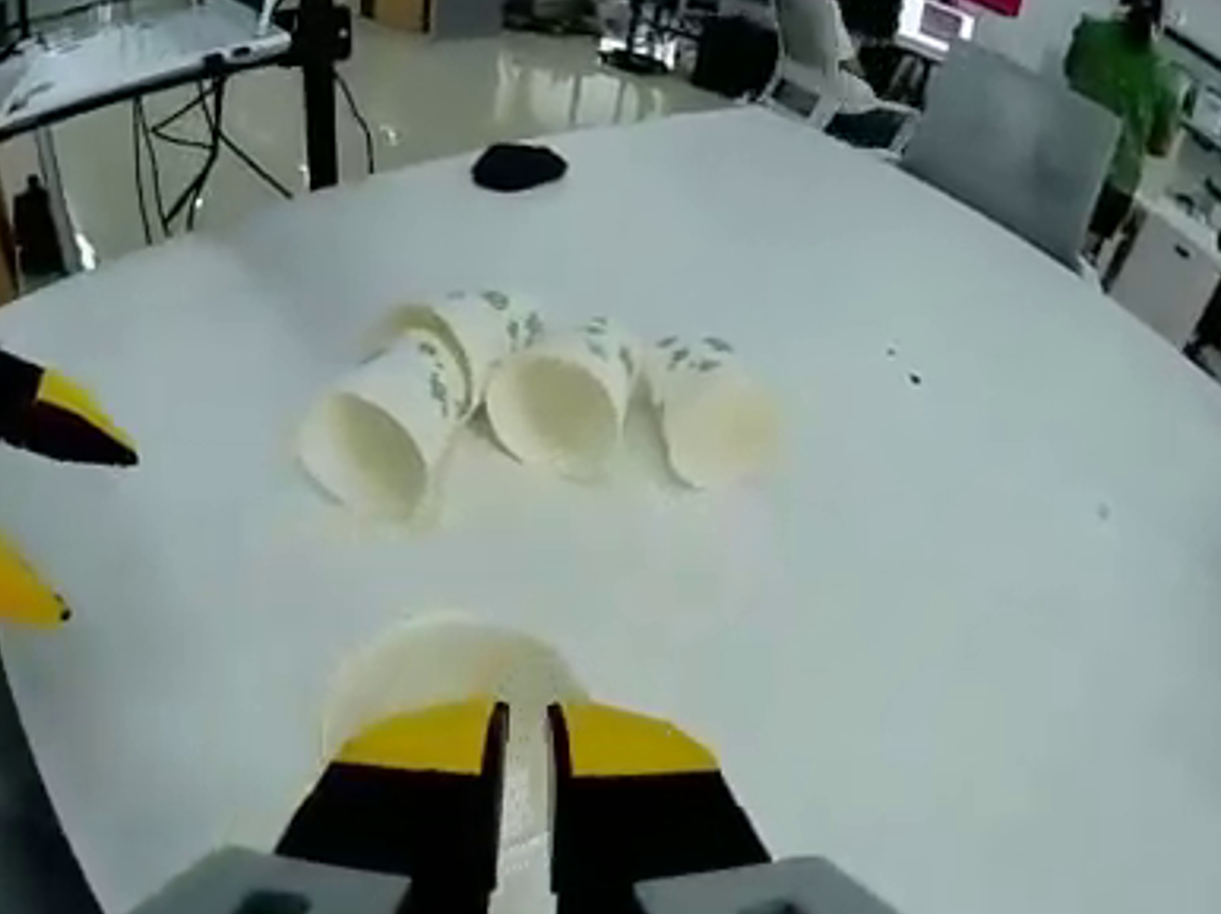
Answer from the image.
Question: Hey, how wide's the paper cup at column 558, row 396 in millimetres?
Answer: Approx. 69 mm.

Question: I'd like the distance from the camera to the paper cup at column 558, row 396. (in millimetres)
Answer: Approx. 338 mm.

